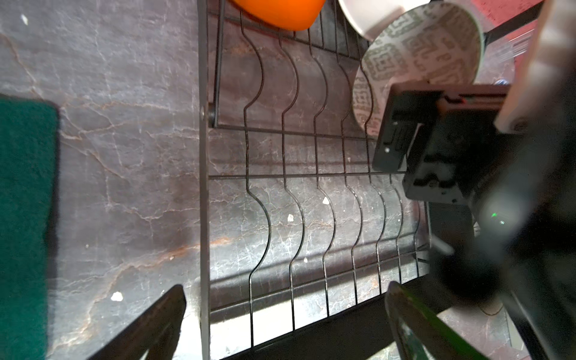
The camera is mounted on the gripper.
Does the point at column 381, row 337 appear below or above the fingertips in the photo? below
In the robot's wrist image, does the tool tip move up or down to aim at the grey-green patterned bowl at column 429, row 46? up
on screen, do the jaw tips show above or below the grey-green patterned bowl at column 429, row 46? below
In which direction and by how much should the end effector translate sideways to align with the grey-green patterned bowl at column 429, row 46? right by 5.8 inches
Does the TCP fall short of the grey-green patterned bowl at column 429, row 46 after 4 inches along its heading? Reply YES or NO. YES
